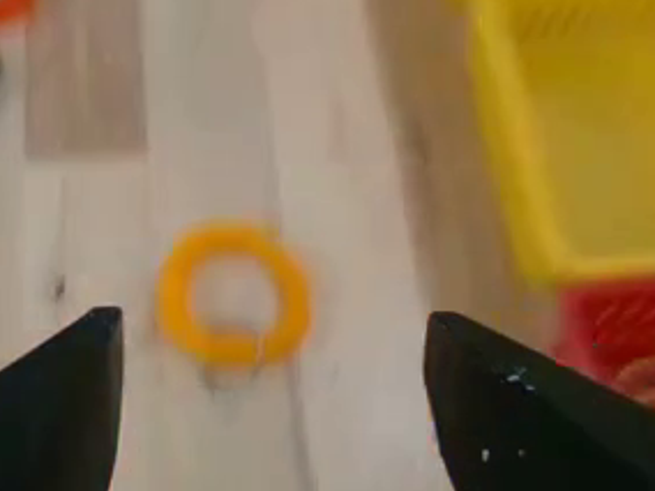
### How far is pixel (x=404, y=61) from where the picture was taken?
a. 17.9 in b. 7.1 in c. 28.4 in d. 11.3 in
d

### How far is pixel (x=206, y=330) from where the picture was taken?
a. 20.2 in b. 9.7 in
b

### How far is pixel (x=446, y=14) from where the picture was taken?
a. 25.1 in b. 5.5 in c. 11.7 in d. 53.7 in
c

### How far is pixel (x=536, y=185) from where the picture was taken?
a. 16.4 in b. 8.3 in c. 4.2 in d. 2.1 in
b

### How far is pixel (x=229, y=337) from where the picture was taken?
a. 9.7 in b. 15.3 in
a

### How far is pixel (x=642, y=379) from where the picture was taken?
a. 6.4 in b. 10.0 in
b

